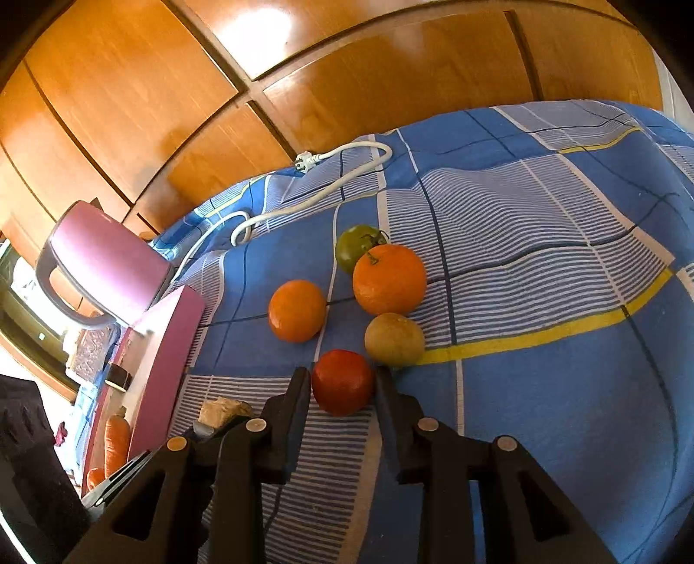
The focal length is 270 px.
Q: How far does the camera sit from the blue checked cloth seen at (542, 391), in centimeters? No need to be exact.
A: 8 centimeters
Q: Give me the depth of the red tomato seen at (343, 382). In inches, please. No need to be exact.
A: 4 inches
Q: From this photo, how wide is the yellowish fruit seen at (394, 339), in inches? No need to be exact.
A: 1 inch
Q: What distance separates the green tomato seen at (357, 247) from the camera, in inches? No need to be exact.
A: 6 inches
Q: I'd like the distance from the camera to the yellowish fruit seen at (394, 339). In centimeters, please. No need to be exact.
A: 11 centimeters
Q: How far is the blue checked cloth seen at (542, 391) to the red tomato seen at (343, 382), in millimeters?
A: 86 millimeters
